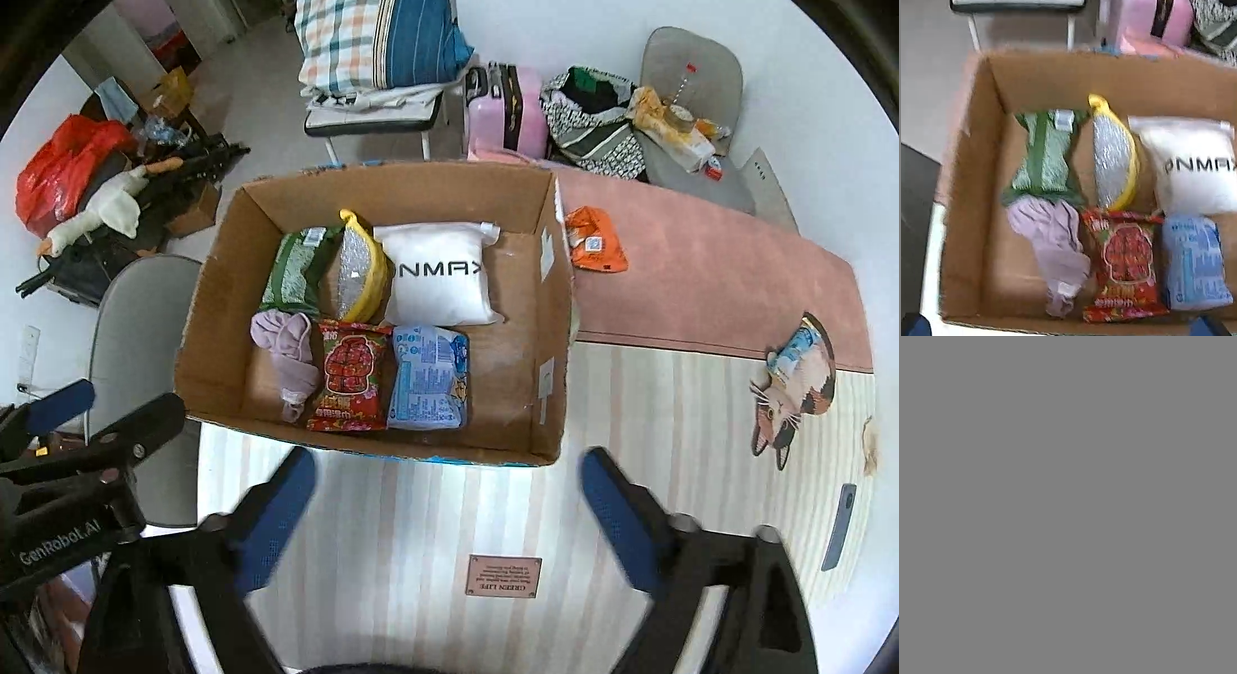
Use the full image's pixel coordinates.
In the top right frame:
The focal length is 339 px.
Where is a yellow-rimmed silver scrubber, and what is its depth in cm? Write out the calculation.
Pixel: (1112, 161)
Edges: (1093, 153), (1136, 150)
Span in pixels = √((1136 - 1093)² + (153 - 150)²) = 43 px
Actual span ≈ 4.7 cm
Distance = focal length · actual span / span in pixels = 339 · 4.7 / 43 = 37.1 cm
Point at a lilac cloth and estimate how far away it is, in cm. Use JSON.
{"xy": [1057, 244], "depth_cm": 31.6}
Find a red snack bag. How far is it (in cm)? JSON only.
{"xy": [1125, 266], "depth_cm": 31.9}
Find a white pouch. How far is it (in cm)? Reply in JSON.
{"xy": [1197, 167], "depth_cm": 31.9}
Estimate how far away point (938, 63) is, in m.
1.316
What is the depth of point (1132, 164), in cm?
35.2
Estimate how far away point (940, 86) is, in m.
1.279
